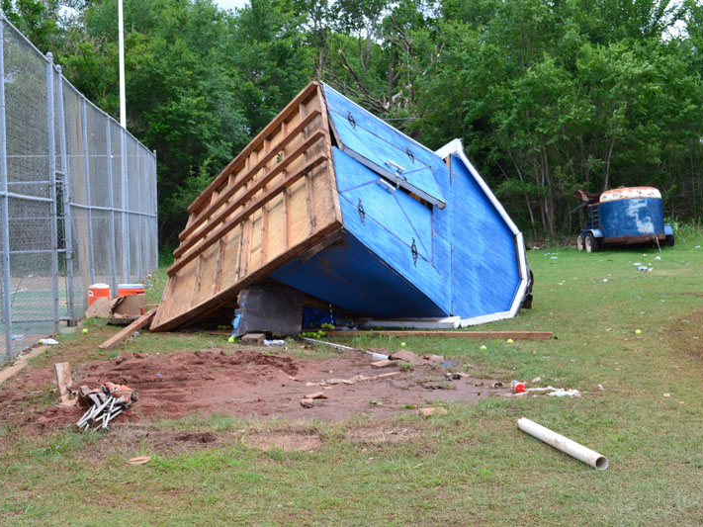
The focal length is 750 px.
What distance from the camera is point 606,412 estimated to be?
221 inches

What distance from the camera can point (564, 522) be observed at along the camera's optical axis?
3.65m

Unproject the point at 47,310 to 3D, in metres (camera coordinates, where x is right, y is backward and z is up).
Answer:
(-3.93, -9.78, -0.61)

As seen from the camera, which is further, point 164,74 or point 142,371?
point 164,74

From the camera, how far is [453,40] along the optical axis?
33.3 m

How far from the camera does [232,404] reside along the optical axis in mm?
5967

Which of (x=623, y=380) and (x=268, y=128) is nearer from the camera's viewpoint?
(x=623, y=380)

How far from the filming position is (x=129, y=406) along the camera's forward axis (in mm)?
5537

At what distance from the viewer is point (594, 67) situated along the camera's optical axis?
91.3 ft

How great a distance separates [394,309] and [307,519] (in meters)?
6.49

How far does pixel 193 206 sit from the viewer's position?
42.7 ft

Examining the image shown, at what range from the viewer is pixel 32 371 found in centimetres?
745

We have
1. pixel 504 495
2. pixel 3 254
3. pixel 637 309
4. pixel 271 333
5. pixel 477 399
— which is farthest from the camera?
pixel 637 309

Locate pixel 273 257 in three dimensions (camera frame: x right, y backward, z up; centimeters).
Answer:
(-92, -886, 7)

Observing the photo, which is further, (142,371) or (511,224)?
(511,224)

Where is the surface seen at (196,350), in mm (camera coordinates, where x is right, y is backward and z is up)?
(-1698, -8242, -953)

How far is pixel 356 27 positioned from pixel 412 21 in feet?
13.2

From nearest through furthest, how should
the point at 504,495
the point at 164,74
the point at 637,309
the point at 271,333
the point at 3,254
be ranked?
1. the point at 504,495
2. the point at 3,254
3. the point at 271,333
4. the point at 637,309
5. the point at 164,74

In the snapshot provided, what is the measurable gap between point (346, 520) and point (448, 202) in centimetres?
792

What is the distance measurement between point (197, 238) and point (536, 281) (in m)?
8.66

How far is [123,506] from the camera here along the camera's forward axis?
3.90 m

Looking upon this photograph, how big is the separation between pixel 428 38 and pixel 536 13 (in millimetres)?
9556

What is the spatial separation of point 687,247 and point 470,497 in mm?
22445
